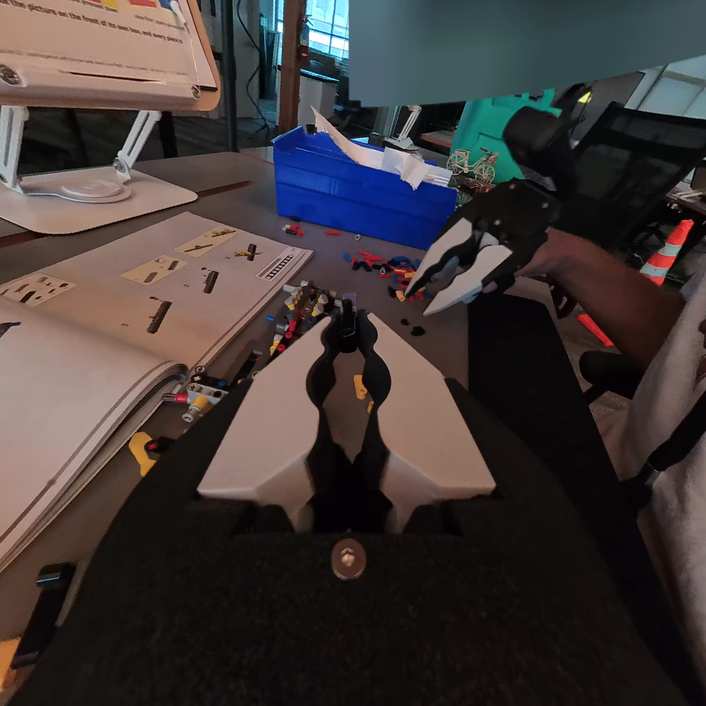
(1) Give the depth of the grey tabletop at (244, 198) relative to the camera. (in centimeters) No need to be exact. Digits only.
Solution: 52
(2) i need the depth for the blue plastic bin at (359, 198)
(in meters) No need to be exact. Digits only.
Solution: 0.46
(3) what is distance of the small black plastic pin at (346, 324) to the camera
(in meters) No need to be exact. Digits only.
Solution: 0.13
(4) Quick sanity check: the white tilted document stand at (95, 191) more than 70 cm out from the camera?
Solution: no
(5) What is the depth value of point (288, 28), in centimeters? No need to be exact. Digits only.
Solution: 329
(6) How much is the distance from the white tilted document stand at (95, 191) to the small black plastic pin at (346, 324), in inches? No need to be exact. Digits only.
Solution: 19
